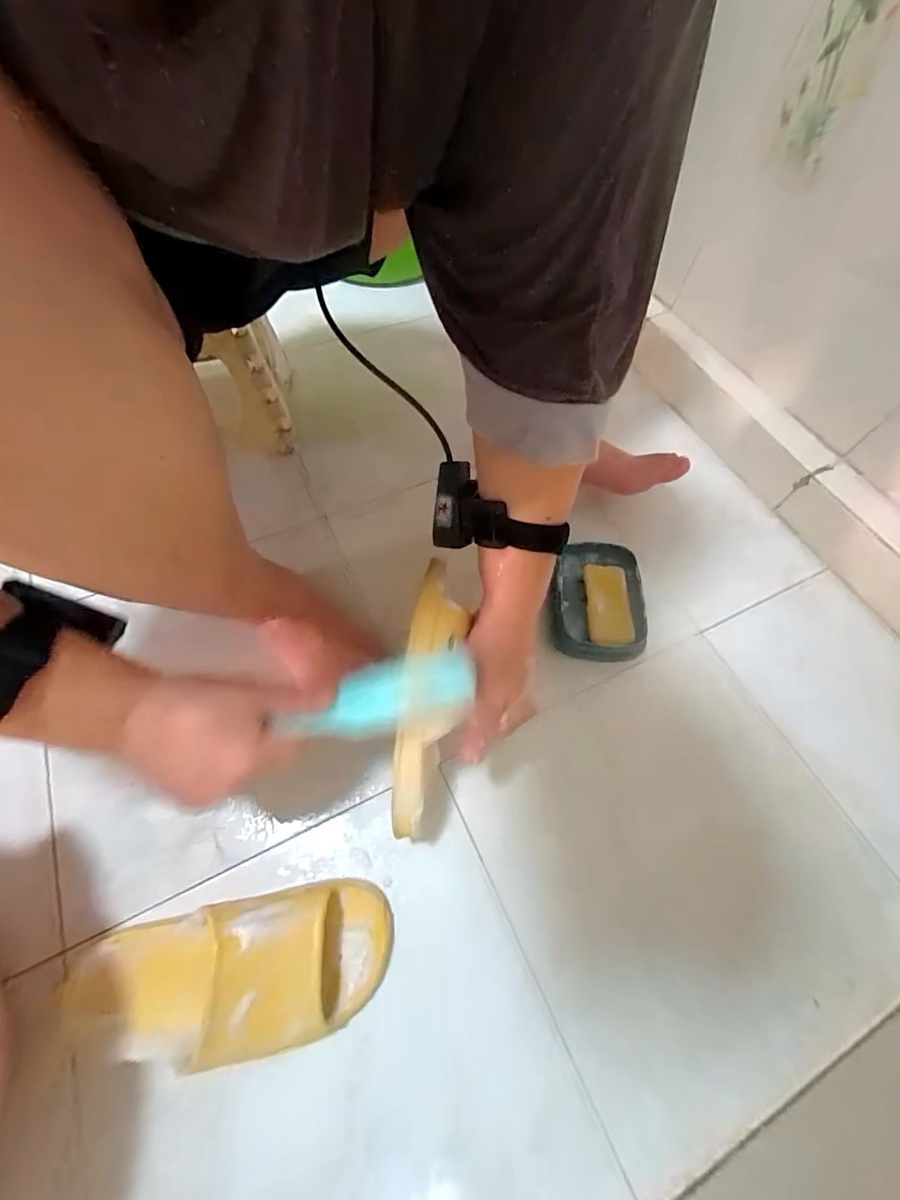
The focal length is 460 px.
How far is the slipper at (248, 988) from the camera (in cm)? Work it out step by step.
Edge pixels: (63, 1019), (393, 948)
Physical size parallel to the image plane ~ 24.5 cm
Size in pixels = sqrt((393 - 63)**2 + (1019 - 948)**2) = 338 px
Distance = focal length * physical size / size in pixels = 460 * 24.5 / 338 = 33.3 cm
